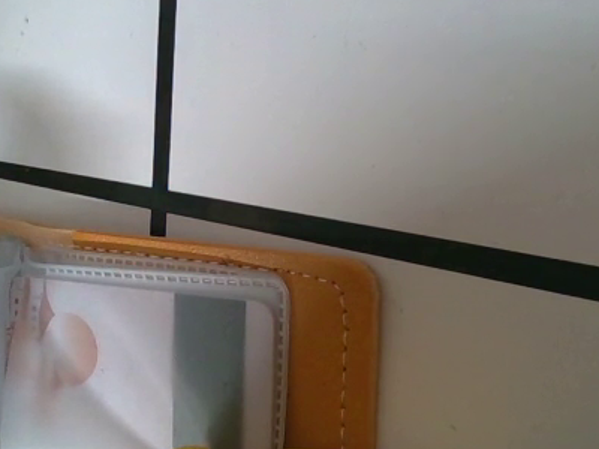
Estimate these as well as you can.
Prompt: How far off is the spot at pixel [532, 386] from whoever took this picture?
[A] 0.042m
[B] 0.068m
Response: B

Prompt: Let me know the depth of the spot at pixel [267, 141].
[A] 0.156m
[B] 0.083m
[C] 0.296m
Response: B

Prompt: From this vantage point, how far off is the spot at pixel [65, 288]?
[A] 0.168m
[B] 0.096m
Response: B

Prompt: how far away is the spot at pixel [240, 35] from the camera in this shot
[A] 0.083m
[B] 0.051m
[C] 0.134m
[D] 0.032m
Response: A

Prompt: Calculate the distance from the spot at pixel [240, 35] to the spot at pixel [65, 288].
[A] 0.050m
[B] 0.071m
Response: A

